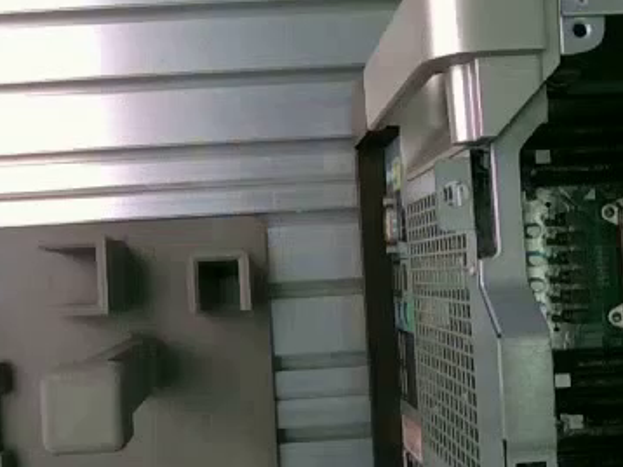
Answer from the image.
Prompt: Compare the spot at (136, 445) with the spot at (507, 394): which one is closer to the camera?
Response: spot at (507, 394)

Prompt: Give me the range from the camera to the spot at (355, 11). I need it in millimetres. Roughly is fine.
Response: 394

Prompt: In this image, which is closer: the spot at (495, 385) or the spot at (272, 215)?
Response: spot at (495, 385)

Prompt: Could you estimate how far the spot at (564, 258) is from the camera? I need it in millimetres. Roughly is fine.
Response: 374

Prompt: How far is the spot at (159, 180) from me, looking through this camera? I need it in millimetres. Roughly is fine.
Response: 379

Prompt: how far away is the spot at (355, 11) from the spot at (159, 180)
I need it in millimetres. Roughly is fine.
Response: 145

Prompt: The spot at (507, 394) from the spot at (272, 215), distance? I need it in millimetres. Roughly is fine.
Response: 195

